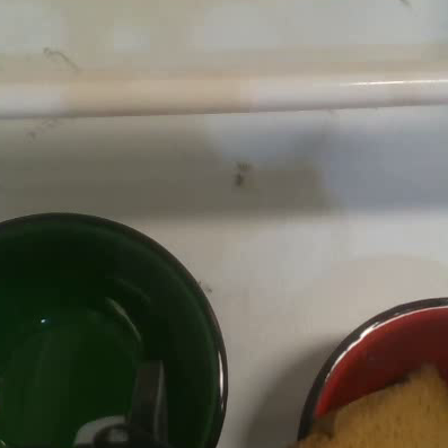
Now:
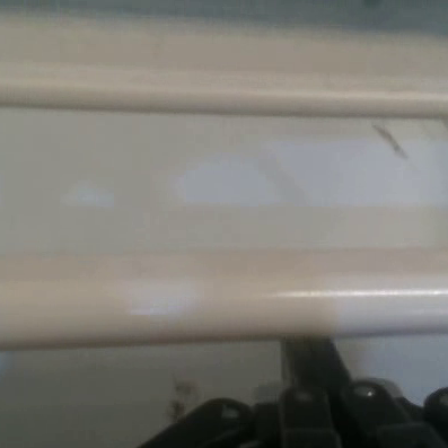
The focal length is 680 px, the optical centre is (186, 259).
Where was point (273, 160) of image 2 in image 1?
[310, 11]
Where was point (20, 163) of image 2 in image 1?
[132, 19]
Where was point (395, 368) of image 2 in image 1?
[386, 155]
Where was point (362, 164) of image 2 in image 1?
[377, 11]
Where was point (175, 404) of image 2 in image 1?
[238, 176]
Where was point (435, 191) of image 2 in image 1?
[430, 30]
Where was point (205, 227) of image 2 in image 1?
[260, 61]
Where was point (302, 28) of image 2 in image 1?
out of view
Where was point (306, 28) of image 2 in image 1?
out of view
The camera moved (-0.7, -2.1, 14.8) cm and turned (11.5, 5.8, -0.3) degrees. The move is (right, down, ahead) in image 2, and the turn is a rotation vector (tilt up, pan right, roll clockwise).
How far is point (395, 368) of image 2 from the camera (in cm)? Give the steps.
Match in image 1: (386, 155)
Lens distortion: small
With the camera's turn undone = (386, 155) rotated by (-11.5, -5.8, 0.3) degrees = (311, 294)
Shift in x = 311 - 395 = -84 px
Pixels from centre = 311 - 186 = 125 px
Depth = (focal length × move right - pixels from centre × move ahead) / shift = (680 × (-0.7) - 125 × 14.8) / (-84) = (-476 - 1850) / (-84) = -2326 / (-84) = 27.7 cm
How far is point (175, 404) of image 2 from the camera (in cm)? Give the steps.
Match in image 1: (238, 176)
Lens distortion: small
With the camera's turn undone = (238, 176) rotated by (-11.5, -5.8, 0.3) degrees = (169, 313)
Shift in y = 313 - 404 = -91 px
Pixels from centre = 313 - 259 = 54 px
Depth = (focal length × move down - pixels from centre × move ahead) / shift = (680 × (-2.1) - 54 × 14.8) / (-91) = (-1428 - 799.2) / (-91) = -2227.2 / (-91) = 24.5 cm
